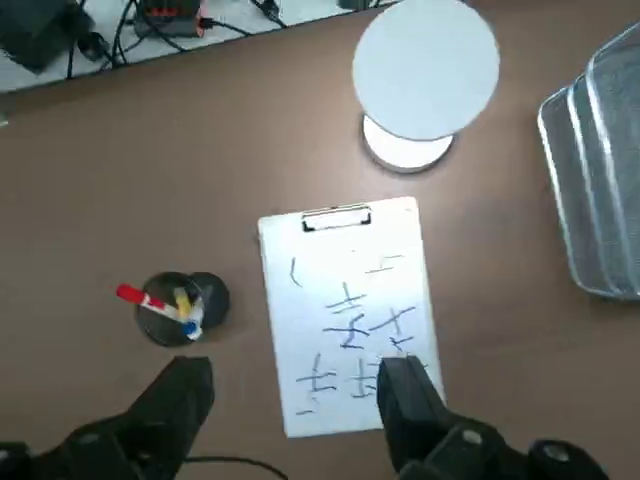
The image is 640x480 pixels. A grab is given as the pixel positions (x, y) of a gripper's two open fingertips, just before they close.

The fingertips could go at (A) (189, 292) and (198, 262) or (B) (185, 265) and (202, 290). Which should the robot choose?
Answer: A

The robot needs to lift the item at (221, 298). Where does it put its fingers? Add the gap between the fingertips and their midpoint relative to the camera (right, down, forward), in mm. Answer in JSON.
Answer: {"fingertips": [[178, 266], [200, 340]], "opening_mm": 90, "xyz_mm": [-155, 68, 448]}

